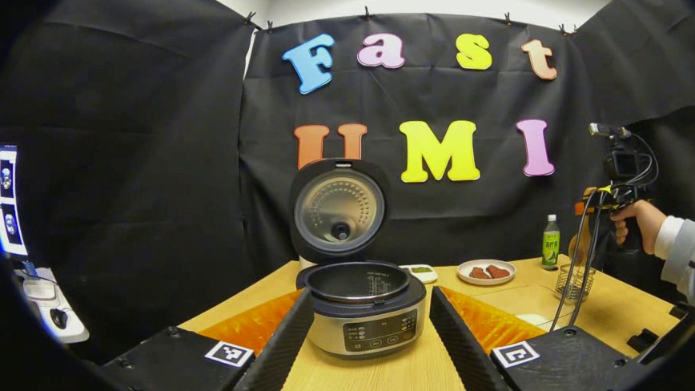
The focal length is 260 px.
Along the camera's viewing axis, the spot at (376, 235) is 23 inches out.
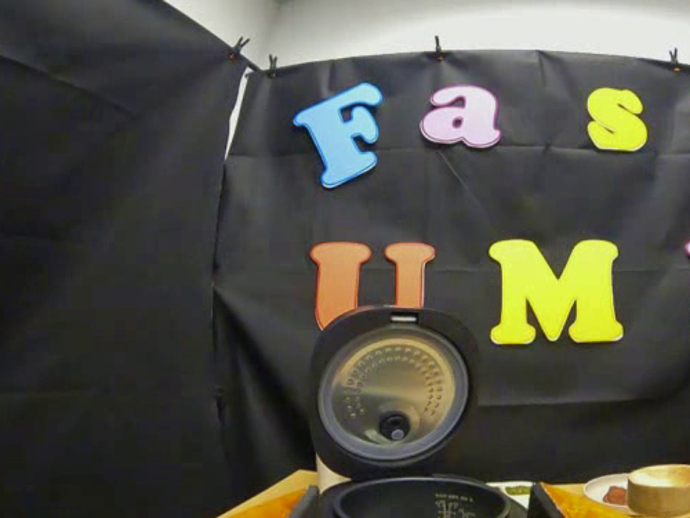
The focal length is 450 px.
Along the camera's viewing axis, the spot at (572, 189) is 43 inches out.
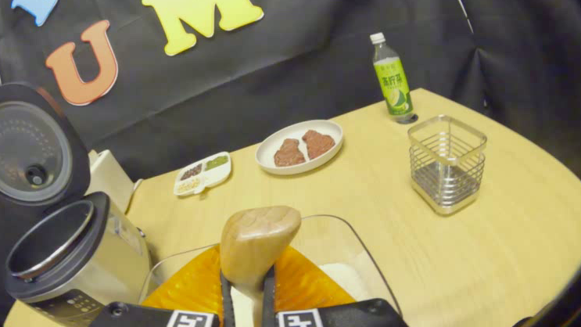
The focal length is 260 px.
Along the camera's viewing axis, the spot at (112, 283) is 7 inches out.
